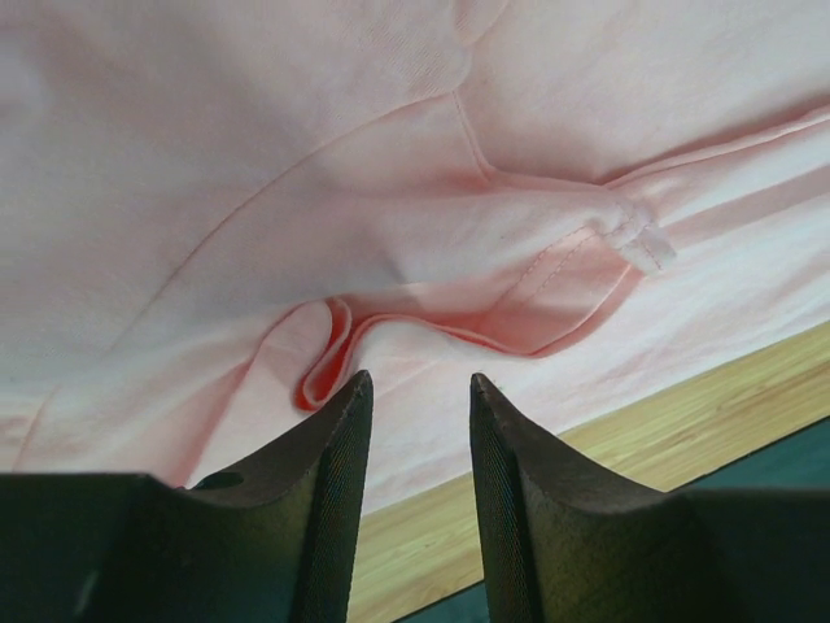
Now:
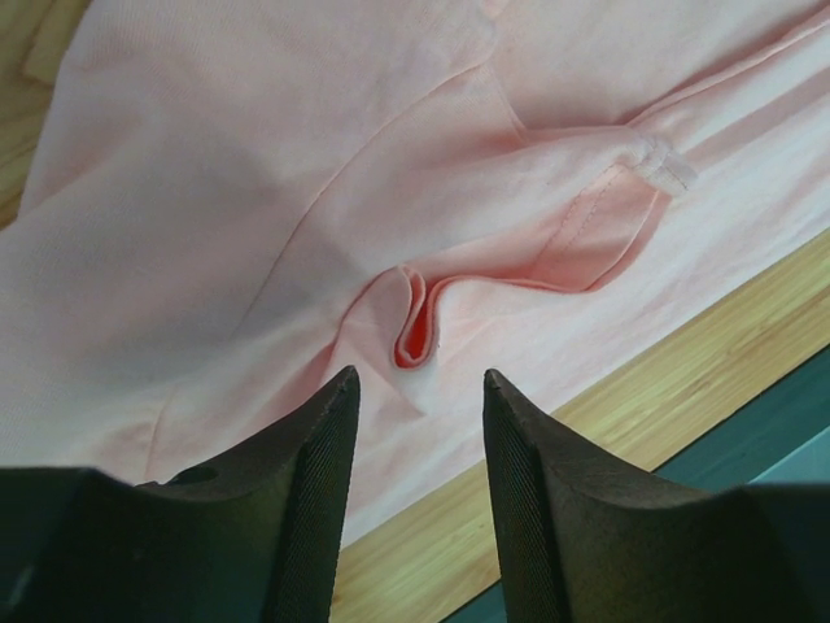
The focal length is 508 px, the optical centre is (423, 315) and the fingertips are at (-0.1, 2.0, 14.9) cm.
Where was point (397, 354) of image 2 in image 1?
[299, 393]
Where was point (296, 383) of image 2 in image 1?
[206, 394]
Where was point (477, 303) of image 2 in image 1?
[415, 344]
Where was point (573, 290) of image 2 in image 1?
[519, 352]
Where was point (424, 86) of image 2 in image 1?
[374, 108]
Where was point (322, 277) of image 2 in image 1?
[234, 295]
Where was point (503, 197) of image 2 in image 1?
[448, 244]
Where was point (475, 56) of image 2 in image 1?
[439, 84]
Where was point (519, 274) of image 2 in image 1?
[464, 323]
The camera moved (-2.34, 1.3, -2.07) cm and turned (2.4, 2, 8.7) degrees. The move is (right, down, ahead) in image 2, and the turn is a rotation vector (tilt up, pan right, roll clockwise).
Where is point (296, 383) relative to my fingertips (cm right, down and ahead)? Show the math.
Match in image 1: (206, 394)
Lens distortion: small
With the camera's turn undone = (206, 394) rotated by (-2.4, -2, -8.7) degrees = (199, 451)
Shift in x = 199 - 296 = -97 px
Pixels from centre = 199 - 423 = -224 px
Depth = (focal length * move right - pixels from centre * move ahead) / shift = (508 * (-2.34) - (-224) * (-2.07)) / (-97) = (-1188.72 - 463.68) / (-97) = -1652.4 / (-97) = 17.0 cm
Right of the camera = (x - centre x) * depth / focal length = (296 - 423) * 17.0 / 508 = -4.2 cm
Down from the camera = (y - centre y) * depth / focal length = (383 - 315) * 17.0 / 508 = 2.3 cm
Offset = (right, down, depth) - fingertips = (-4.2, 2.3, 17.0) - (-0.1, 2.0, 14.9) = (-4.1, 0.3, 2.1) cm
If I closed now, would that point be between the fingertips? maybe
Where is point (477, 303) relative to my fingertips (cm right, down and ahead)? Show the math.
Match in image 1: (415, 344)
Lens distortion: small
With the camera's turn undone = (415, 344) rotated by (-2.4, -2, -8.7) degrees = (403, 368)
Shift in x = 403 - 477 = -74 px
Pixels from centre = 403 - 423 = -20 px
Depth = (focal length * move right - pixels from centre * move ahead) / shift = (508 * (-2.34) - (-20) * (-2.07)) / (-74) = (-1188.72 - 41.4) / (-74) = -1230.12 / (-74) = 16.6 cm
Right of the camera = (x - centre x) * depth / focal length = (477 - 423) * 16.6 / 508 = 1.8 cm
Down from the camera = (y - centre y) * depth / focal length = (303 - 315) * 16.6 / 508 = -0.4 cm
Offset = (right, down, depth) - fingertips = (1.8, -0.4, 16.6) - (-0.1, 2.0, 14.9) = (1.9, -2.4, 1.7) cm
If I closed now, would that point be between the fingertips? no
